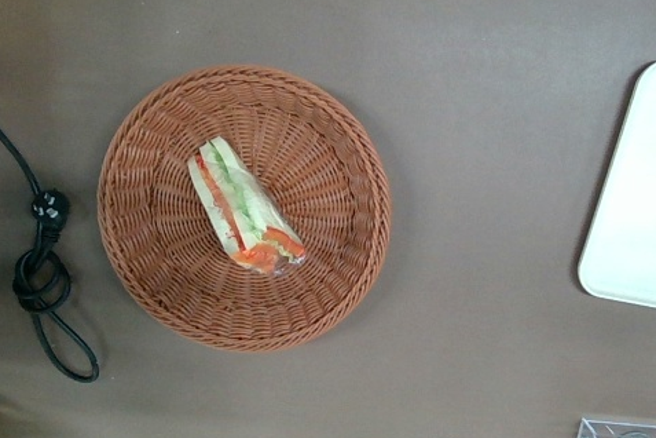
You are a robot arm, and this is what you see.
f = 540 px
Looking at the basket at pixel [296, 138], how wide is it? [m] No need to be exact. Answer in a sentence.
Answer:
The width across the basket at pixel [296, 138] works out to 0.29 m.
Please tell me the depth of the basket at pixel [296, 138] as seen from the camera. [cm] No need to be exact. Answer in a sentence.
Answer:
Measured from the camera, the basket at pixel [296, 138] is 56 cm away.
